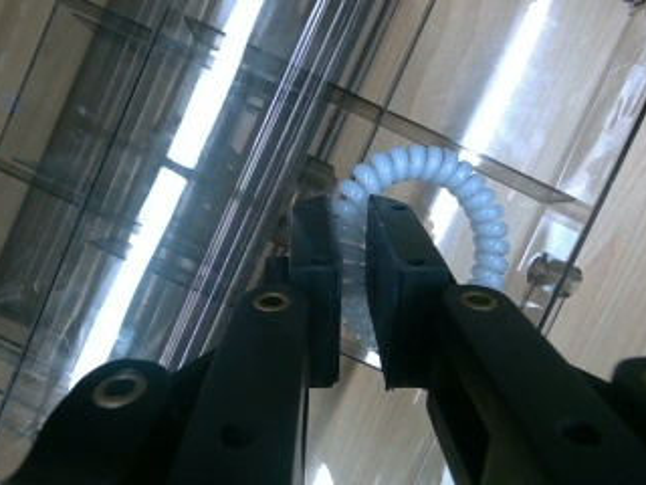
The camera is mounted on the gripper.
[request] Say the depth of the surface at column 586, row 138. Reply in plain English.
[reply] The surface at column 586, row 138 appears at a camera distance of 21 centimeters.
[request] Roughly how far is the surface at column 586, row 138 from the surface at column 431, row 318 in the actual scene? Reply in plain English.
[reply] distance from the surface at column 586, row 138 to the surface at column 431, row 318 is roughly 18 centimeters
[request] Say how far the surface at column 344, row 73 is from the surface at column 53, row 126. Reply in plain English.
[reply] In the real scene, the surface at column 344, row 73 and the surface at column 53, row 126 are separated by 14 centimeters, point to point.
